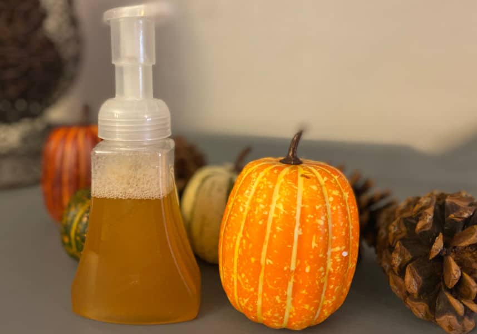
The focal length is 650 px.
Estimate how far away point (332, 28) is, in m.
0.50
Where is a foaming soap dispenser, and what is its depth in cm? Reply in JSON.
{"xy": [136, 196], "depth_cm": 34.7}
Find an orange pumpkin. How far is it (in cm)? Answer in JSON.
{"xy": [289, 240], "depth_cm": 32.8}
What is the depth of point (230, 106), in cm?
55.0
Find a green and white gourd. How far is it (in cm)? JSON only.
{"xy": [209, 206], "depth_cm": 41.1}
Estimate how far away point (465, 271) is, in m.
0.33
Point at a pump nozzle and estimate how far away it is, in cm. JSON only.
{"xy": [133, 76], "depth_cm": 34.6}
